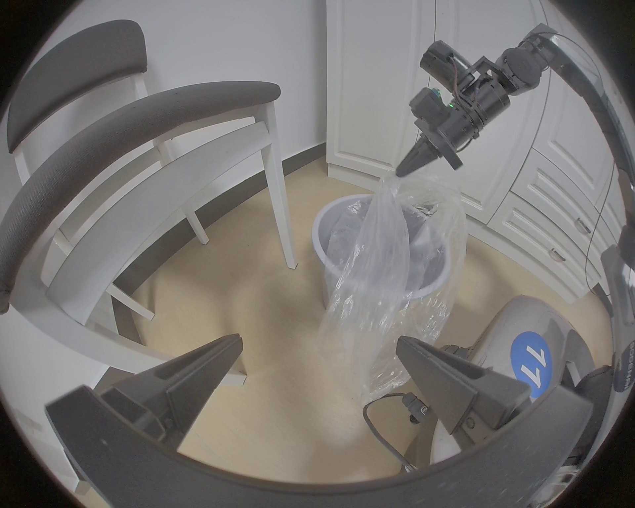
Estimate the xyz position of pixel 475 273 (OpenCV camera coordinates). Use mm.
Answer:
(574, 68, 483)

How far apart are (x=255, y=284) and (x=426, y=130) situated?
0.511 metres

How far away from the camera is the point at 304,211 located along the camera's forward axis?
0.690 meters

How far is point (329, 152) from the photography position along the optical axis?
76.4 centimetres

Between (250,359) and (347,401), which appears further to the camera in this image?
(250,359)

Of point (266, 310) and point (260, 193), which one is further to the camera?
point (260, 193)

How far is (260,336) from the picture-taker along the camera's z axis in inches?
14.98

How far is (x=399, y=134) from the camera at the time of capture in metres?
0.531

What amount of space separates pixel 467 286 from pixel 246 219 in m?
0.857

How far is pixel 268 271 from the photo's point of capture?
0.502 metres

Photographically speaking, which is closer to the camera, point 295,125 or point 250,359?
point 250,359

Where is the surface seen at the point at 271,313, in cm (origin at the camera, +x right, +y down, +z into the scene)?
(-12.0, 15.1, 41.8)

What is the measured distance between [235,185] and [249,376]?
713mm

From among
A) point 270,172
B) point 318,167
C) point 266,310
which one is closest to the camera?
point 270,172

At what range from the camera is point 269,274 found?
49.4 centimetres

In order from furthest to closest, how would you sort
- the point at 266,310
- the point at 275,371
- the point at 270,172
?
1. the point at 266,310
2. the point at 275,371
3. the point at 270,172

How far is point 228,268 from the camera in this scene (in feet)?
1.667

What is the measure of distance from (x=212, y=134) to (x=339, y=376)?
0.835 meters

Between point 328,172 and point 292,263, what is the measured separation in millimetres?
618

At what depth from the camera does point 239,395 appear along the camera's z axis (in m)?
0.290

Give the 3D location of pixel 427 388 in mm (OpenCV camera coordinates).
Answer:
(52, 63, 58)

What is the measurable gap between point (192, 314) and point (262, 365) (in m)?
0.255

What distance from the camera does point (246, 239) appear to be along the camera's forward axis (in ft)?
1.932
